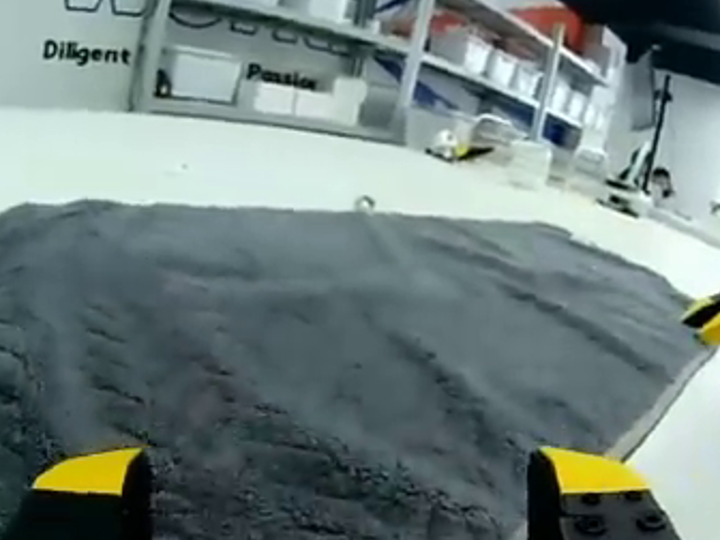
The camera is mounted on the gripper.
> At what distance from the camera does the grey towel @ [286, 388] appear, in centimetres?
17.0 centimetres
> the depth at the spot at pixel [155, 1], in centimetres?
203.1 centimetres
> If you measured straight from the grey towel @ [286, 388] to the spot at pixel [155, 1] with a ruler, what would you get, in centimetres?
266.0 centimetres
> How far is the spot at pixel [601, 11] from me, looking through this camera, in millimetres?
4048 millimetres
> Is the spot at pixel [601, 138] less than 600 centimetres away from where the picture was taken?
yep
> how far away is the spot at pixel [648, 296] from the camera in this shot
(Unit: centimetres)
43.4 centimetres
